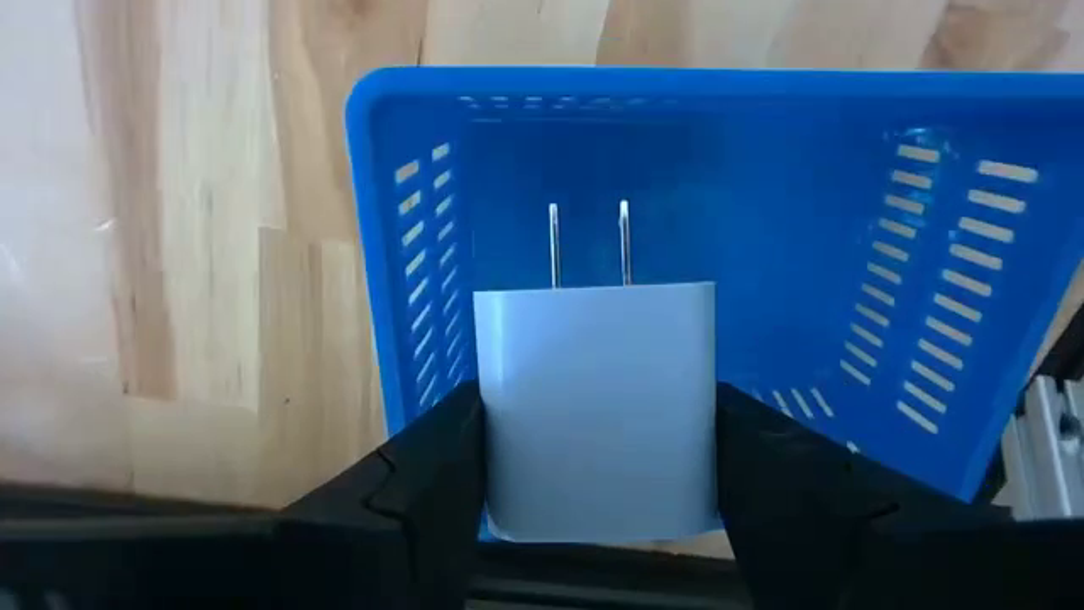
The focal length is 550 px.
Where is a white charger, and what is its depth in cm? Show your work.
Position in the image: (595, 407)
Edges: (477, 375), (714, 372)
Apparent size = sqrt((714 - 477)^2 + (375 - 372)^2) = 237 px
Physical size: about 4.1 cm
Distance from the camera = focal length * physical size / apparent size = 550 * 4.1 / 237 = 9.5 cm
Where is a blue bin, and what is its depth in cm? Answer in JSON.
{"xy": [949, 255], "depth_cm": 15.4}
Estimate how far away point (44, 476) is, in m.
0.201
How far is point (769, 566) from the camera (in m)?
0.077
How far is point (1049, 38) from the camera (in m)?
0.169
